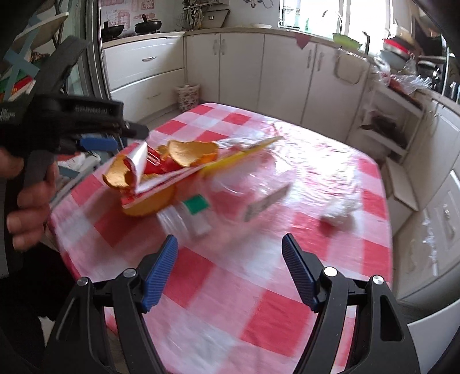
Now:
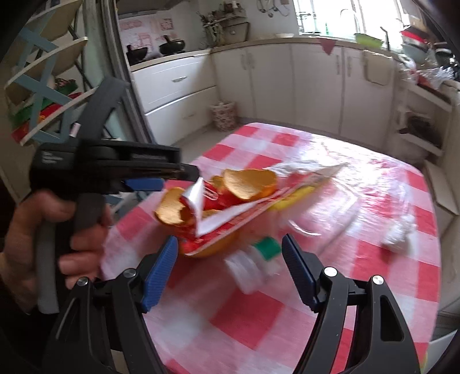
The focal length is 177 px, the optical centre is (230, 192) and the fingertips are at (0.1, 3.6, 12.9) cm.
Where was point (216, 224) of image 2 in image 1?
[153, 184]
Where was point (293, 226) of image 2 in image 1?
[224, 187]
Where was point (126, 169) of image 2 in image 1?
[70, 124]
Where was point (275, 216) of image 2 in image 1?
[206, 177]
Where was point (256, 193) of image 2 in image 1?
[195, 160]
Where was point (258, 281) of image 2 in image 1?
[185, 236]
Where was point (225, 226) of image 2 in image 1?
[160, 185]
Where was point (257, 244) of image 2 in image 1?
[187, 201]
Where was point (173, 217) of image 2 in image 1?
[119, 181]
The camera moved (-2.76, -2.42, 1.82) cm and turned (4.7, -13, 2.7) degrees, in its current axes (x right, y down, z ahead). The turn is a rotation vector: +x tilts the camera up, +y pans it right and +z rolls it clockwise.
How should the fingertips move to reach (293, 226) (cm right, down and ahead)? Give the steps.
Same point in image 1: (224, 187)
Lens distortion: too large to triangulate
Depth by eye ~ 15.2 cm
Right of the camera ~ 5.8 cm
Down from the camera ~ 3.1 cm
From the fingertips = (right, down, depth) - fingertips = (5.8, 3.1, 15.2) - (0.1, 3.6, 12.9) = (5.7, -0.5, 2.3) cm
If I closed now, would that point be between the fingertips? no
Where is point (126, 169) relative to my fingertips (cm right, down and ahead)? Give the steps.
Same point in image 1: (70, 124)
Lens distortion: too large to triangulate
Depth by eye ~ 10.9 cm
Right of the camera ~ -7.3 cm
Down from the camera ~ -1.6 cm
From the fingertips = (right, down, depth) - fingertips = (-7.3, -1.6, 10.9) - (0.1, 3.6, 12.9) = (-7.4, -5.2, -2.0) cm
If I closed now, would that point be between the fingertips? no
